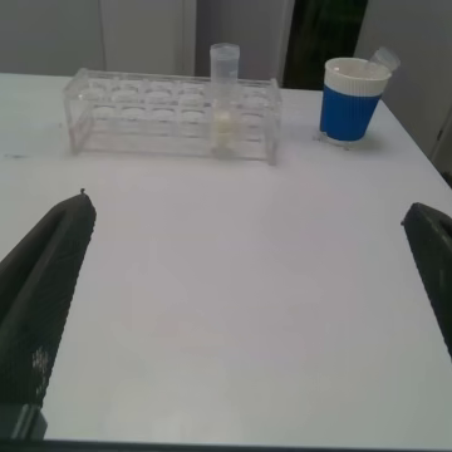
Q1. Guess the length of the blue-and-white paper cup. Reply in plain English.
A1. Measured along its longest side, the blue-and-white paper cup is about 0.101 m.

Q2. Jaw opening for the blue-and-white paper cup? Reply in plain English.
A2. The estimated width of the blue-and-white paper cup is 0.064 m.

